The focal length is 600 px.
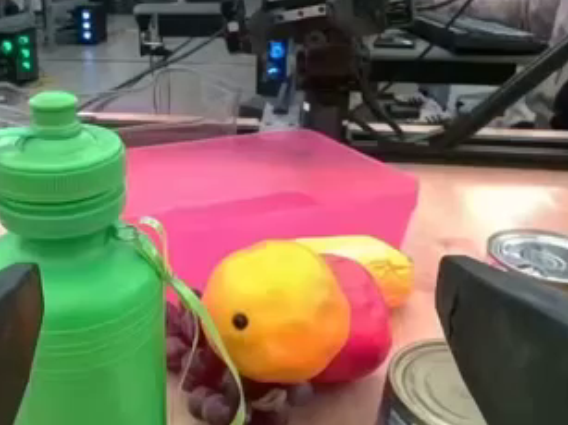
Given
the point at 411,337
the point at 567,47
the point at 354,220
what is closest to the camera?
the point at 411,337

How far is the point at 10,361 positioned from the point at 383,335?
0.28 meters

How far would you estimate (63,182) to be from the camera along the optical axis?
0.18 metres

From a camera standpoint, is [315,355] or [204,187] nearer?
[315,355]

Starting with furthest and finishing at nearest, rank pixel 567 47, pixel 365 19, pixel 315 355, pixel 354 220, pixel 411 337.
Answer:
pixel 567 47 > pixel 365 19 > pixel 354 220 > pixel 411 337 > pixel 315 355

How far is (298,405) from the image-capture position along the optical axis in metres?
0.32

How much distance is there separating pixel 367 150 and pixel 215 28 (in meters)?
0.53

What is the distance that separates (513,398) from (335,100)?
668 mm

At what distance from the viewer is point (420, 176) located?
28.04 inches

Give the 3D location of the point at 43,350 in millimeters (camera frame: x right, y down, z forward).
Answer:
(-80, 46, 192)

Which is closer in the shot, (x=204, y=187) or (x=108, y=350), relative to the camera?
(x=108, y=350)

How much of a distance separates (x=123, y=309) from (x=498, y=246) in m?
0.34

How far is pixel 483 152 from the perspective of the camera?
0.75 metres

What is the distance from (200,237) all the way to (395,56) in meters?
0.81

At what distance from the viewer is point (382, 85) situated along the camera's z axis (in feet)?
3.79

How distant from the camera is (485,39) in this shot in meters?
1.10

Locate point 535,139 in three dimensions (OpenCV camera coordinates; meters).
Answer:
(0.305, -0.092, 0.796)

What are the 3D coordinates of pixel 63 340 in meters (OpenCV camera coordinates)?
(-0.073, 0.043, 0.192)

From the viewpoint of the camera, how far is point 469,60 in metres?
1.11

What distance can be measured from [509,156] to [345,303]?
51.7 cm

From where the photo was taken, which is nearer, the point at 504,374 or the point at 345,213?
the point at 504,374

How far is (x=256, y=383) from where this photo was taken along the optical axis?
299mm

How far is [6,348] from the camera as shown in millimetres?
85
